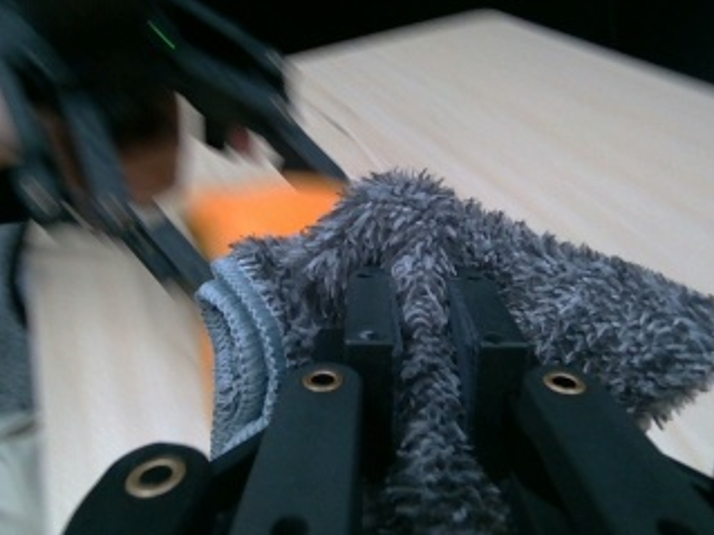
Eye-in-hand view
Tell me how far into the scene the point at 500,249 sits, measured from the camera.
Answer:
about 11.5 cm
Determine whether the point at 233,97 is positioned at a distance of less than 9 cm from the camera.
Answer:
no
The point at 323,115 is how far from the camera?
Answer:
about 47.2 cm
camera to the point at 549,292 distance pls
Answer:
about 10.0 cm
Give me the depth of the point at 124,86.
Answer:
about 18.6 cm
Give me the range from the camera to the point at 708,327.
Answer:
about 8.8 cm
